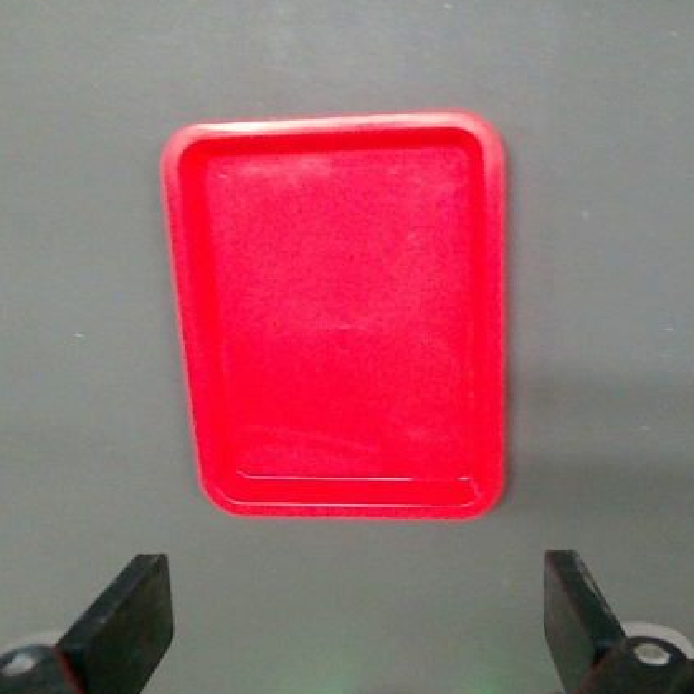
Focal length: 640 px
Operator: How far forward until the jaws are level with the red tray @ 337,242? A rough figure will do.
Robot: Close to 38 centimetres.
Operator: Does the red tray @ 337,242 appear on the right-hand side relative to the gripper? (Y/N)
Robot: N
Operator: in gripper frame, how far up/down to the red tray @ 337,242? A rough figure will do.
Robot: It's 12 centimetres up.
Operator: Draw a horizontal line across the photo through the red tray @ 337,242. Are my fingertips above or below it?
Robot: The fingertips appear below the red tray @ 337,242 in the photo.
